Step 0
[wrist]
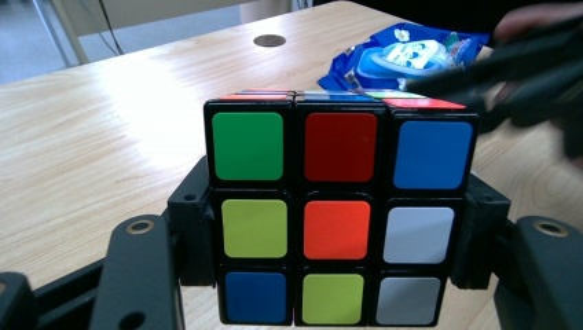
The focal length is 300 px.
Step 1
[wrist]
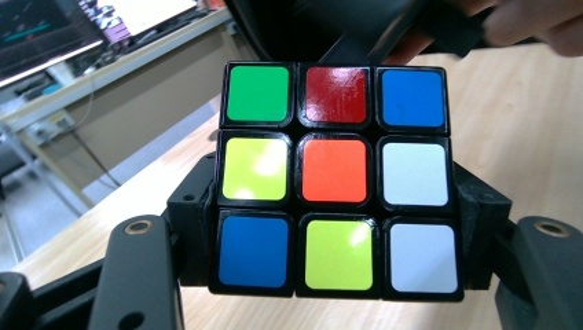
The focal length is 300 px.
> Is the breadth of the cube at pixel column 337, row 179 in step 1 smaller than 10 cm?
Yes
